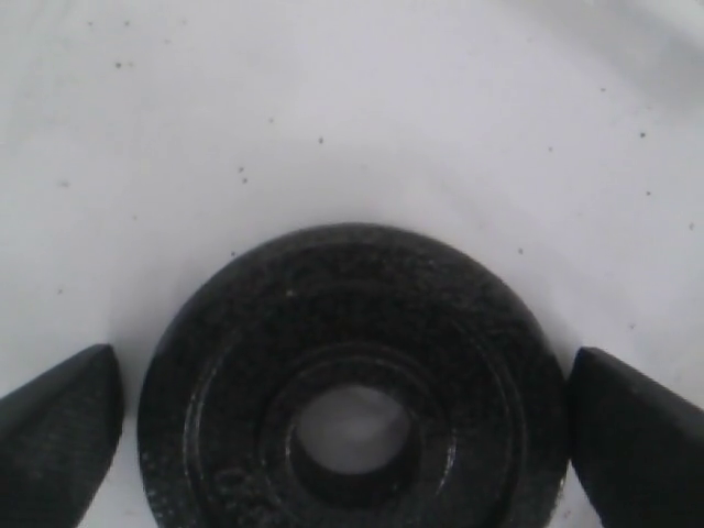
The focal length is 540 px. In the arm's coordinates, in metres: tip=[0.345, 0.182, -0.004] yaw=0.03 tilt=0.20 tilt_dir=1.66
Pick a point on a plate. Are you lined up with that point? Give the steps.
Plate: pixel (352, 285)
Going straight down, the gripper lands at: (347, 384)
Gap right in the image ≈ 0.001 m
Gap up in the image ≈ 0.026 m
Image right, in the arm's axes = (cos(yaw), sin(yaw)) = (cos(0.03), sin(0.03)) = (1.000, 0.030)
Image up, in the arm's axes = (-sin(yaw), cos(yaw)) = (-0.030, 1.000)
Move = gap right · image right + gap up · image up = 0.001 · (1.000, 0.030) + 0.026 · (-0.030, 1.000) = (0.000, 0.026) m
New position = tip + move = (0.345, 0.182) + (0.000, 0.026) = (0.345, 0.208) m
Length of the move = √(0.000² + 0.026²) = 0.026 m
Lined up (within 0.02 m)? 0.026 ≥ 0.02, so no
